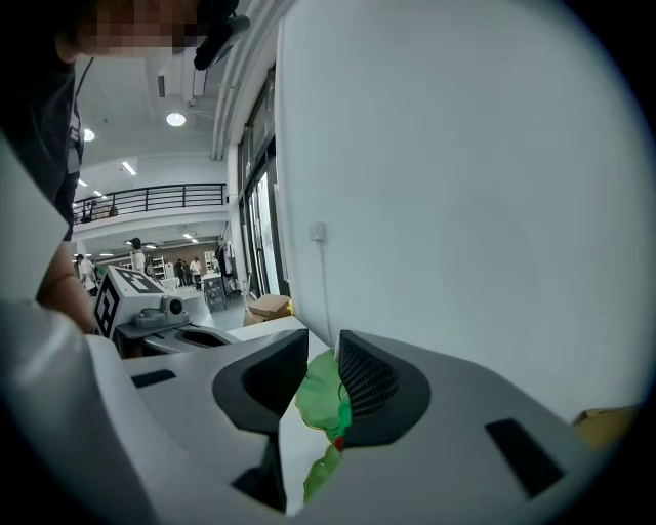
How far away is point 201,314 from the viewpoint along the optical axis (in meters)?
3.012

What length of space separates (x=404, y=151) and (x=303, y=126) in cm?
65.9

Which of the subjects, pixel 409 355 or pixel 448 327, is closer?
pixel 409 355

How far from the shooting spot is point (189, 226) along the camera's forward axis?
4560 millimetres

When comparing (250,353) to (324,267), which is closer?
(250,353)

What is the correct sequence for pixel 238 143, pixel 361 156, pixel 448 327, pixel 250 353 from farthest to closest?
1. pixel 238 143
2. pixel 361 156
3. pixel 448 327
4. pixel 250 353

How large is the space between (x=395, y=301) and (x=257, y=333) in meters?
0.733

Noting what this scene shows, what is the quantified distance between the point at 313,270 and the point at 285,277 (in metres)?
1.300

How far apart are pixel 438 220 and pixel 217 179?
6703 mm

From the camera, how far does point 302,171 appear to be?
0.784 metres

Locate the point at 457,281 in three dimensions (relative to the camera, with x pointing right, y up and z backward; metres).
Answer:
(0.335, -0.061, -0.315)

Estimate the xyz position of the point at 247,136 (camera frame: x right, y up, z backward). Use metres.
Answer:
(-2.053, 3.223, -3.258)

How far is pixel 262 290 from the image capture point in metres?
2.927

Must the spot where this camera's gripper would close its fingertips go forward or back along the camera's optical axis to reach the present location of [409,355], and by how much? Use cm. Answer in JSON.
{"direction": "back", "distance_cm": 3.9}

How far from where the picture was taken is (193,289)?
4.304 meters

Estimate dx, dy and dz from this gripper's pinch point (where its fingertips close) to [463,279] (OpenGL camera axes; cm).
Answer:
(35.0, -0.2, -19.5)

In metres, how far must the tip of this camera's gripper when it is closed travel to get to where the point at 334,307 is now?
0.653

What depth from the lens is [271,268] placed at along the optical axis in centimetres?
241.9

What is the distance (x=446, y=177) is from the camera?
0.981 feet

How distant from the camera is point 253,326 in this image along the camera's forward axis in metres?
0.860

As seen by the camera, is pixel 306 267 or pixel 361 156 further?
pixel 306 267

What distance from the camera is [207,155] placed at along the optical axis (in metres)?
4.291

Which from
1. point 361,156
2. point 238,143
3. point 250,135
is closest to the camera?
point 361,156

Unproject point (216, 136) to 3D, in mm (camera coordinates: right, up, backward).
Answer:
(-3448, 3865, -3588)

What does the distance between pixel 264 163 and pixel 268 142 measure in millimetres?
419

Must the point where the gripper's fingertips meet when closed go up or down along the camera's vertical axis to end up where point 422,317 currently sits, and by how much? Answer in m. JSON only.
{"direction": "down", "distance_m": 0.126}

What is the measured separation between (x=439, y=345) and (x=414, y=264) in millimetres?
257
